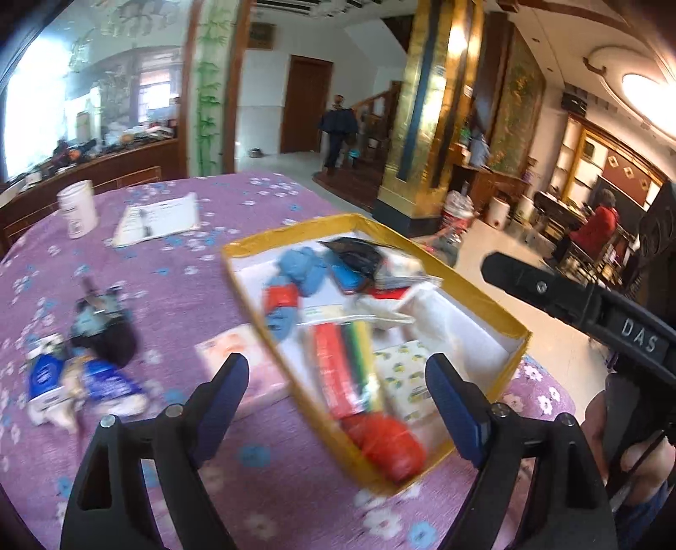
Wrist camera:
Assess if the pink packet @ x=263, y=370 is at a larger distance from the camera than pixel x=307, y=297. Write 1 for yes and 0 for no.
0
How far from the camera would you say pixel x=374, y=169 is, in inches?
The camera is 117.6 inches from pixel x=374, y=169.
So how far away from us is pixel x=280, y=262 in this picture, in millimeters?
About 285 millimeters from the camera.
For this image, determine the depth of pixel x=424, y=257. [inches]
Roughly 13.4 inches.
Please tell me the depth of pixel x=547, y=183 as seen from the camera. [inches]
Pixel x=547, y=183 sits about 129.0 inches away.
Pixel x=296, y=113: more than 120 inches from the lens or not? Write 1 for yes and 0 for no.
1
